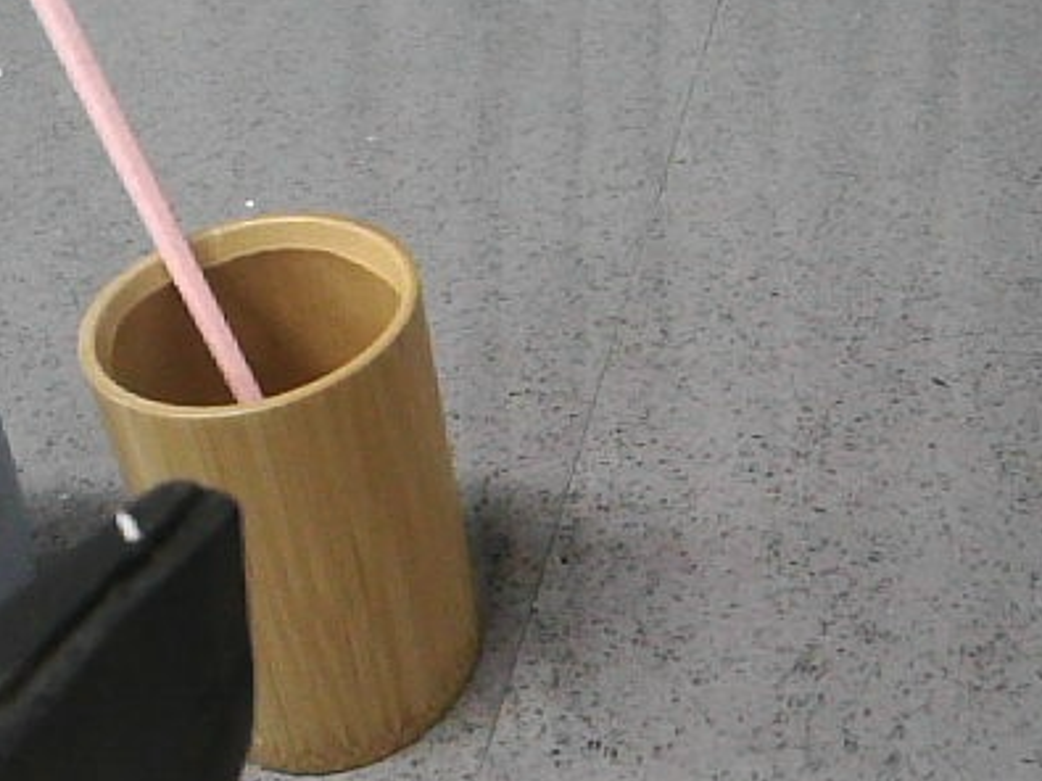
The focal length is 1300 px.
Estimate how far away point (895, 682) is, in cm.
36.8
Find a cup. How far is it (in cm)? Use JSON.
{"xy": [336, 465], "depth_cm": 30.5}
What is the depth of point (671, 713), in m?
0.364
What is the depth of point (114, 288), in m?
0.329
